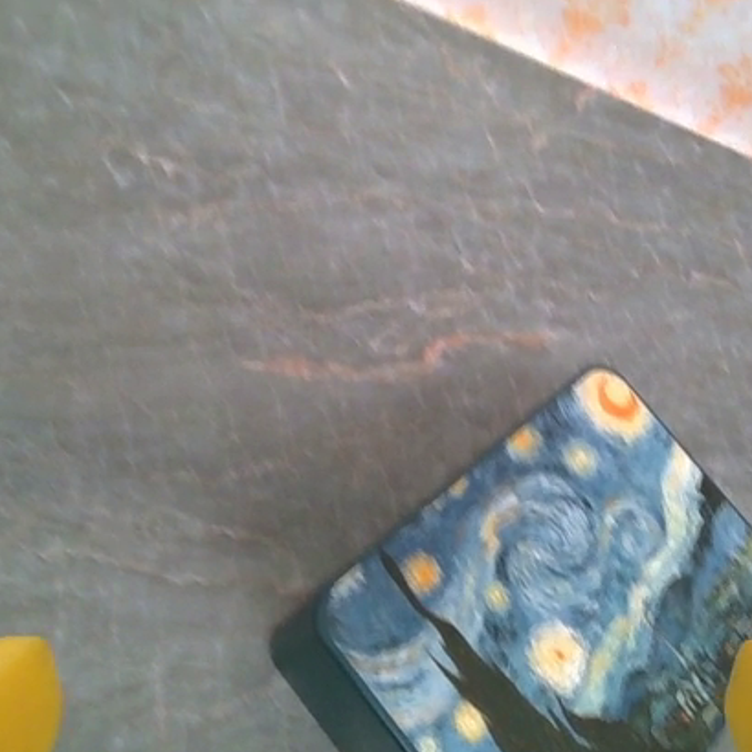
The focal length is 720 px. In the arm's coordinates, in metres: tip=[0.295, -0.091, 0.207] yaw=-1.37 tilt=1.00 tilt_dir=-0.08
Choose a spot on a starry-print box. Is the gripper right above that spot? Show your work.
Starry-print box: pixel (516, 666)
Spot straight below the gripper: (179, 744)
Offset right in the picture ≈ 0.093 m
Offset up in the picture ≈ 0.022 m
Picture right, in the arm's axes = (cos(yaw), sin(yaw)) = (cos(-1.37), sin(-1.37)) = (0.199, -0.980)
Picture up, in the arm's axes = (-sin(yaw), cos(yaw)) = (0.980, 0.199)
Move = offset right × picture right + offset up × picture up = 0.093 × (0.199, -0.980) + 0.022 × (0.980, 0.199) = (0.040, -0.087) m
Target = tip + move = (0.295, -0.091) + (0.040, -0.087) = (0.335, -0.178) m
Length of the move = √(0.040² + (-0.087)²) = 0.096 m
Lined up (within 0.02 m)? 0.096 ≥ 0.02, so no
